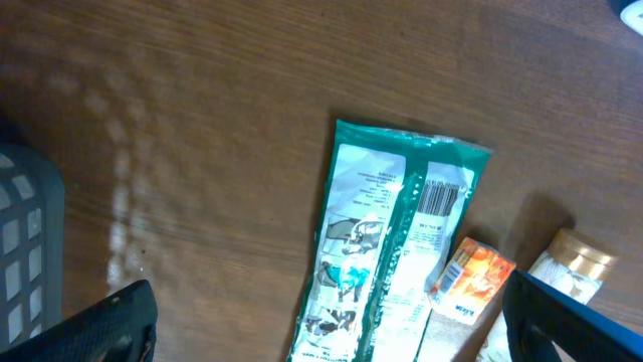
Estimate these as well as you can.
what depth is the spot at pixel (248, 188) at
Answer in a sentence.
=> The depth is 29.7 cm.
From the camera's point of view, is the spot at pixel (567, 193) more than 14 cm away?
=> yes
How far is the spot at pixel (164, 308) from me, looking through this camera? Tell me briefly.
=> Roughly 32.5 cm.
